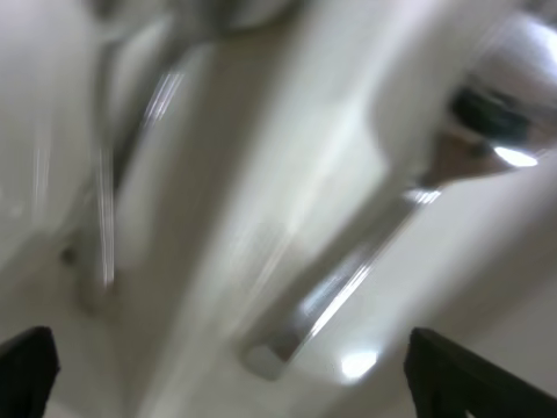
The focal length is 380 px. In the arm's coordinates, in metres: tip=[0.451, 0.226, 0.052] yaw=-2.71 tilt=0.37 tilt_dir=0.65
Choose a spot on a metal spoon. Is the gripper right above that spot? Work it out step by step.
Metal spoon: pixel (501, 131)
Spot straight below the gripper: (279, 235)
Error right in the image: about 0.057 m
Error up in the image: about 0.047 m
Image right, in the arm's axes = (cos(yaw), sin(yaw)) = (cos(-2.71), sin(-2.71)) = (-0.908, -0.418)
Image up, in the arm's axes = (-sin(yaw), cos(yaw)) = (0.418, -0.908)
Move = error right * image right + error up * image up = 0.057 * (-0.908, -0.418) + 0.047 * (0.418, -0.908) = (-0.032, -0.067) m
Target = tip + move = (0.451, 0.226) + (-0.032, -0.067) = (0.419, 0.159) m
Distance to move = sqrt((-0.032)^2 + (-0.067)^2) = 0.074 m
Lined up (within 0.02 m)? 0.074 >= 0.02, so no
